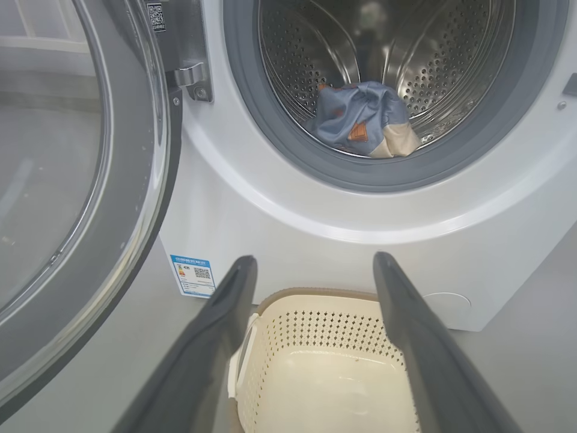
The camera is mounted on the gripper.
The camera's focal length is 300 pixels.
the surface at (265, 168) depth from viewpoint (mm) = 363
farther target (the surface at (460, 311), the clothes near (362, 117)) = surface at (460, 311)
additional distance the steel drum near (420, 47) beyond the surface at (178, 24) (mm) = 260
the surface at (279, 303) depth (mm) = 433
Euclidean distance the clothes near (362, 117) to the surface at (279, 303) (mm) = 285
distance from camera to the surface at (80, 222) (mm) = 223
